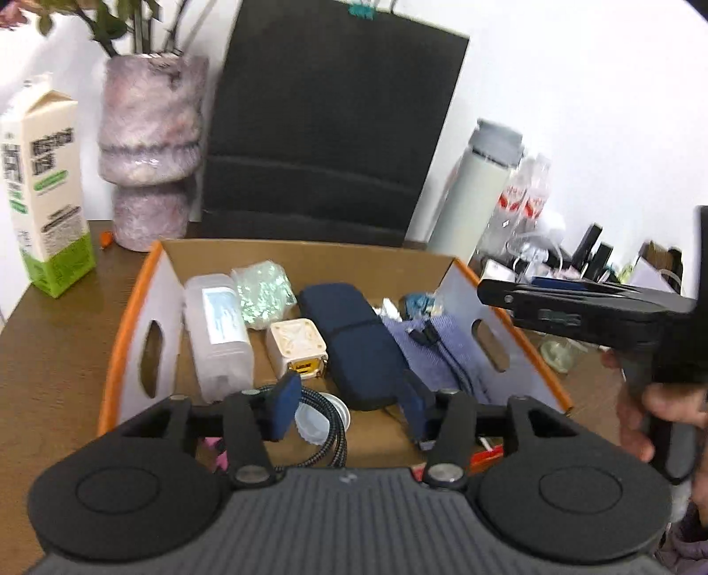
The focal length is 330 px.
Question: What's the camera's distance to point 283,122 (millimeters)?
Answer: 303 millimeters

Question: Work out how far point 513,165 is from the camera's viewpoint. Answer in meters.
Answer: 0.337 meters

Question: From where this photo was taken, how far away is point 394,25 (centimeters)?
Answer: 25.6 centimeters

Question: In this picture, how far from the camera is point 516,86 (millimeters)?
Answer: 404 millimeters

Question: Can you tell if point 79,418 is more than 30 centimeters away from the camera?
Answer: no

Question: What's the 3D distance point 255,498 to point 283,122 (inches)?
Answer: 13.2 inches

